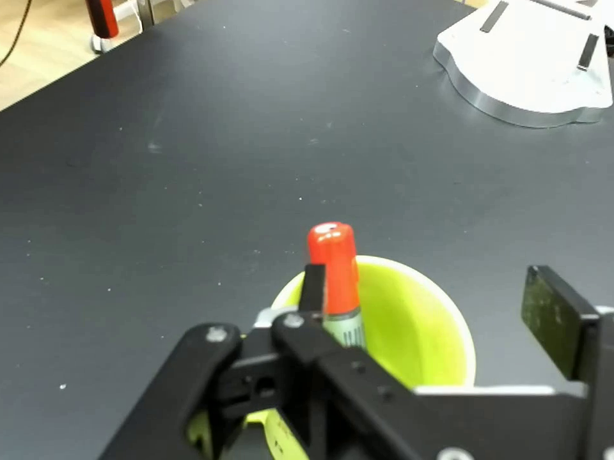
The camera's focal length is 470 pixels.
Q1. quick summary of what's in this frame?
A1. A black gripper is over a dark table at a yellow-green cup with a red-capped marker in it, with a white and grey object at the upper right.

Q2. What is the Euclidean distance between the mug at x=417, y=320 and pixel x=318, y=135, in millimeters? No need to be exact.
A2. 244

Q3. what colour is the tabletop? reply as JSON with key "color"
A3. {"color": "black"}

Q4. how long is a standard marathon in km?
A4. A standard marathon is about 42.2 km long.

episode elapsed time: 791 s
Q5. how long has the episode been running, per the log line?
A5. The episode has been running for 791 s.

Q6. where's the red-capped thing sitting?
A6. It's standing inside the yellow-green cup, behind the black gripper.

